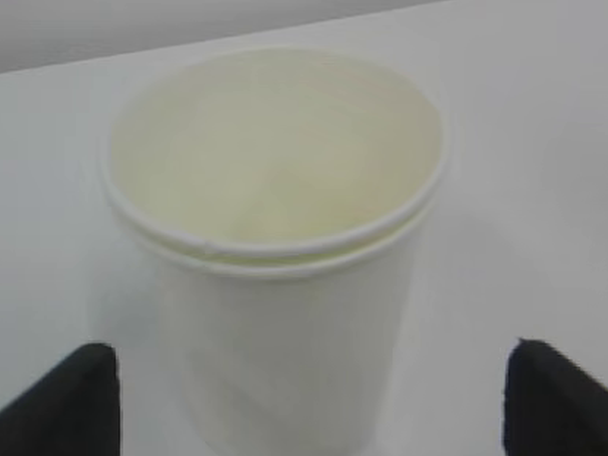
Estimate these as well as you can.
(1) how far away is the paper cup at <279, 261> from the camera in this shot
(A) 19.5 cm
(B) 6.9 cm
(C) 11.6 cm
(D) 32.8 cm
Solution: C
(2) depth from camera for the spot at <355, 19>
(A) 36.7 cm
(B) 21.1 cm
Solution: A
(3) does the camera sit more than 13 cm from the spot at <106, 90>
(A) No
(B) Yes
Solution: B
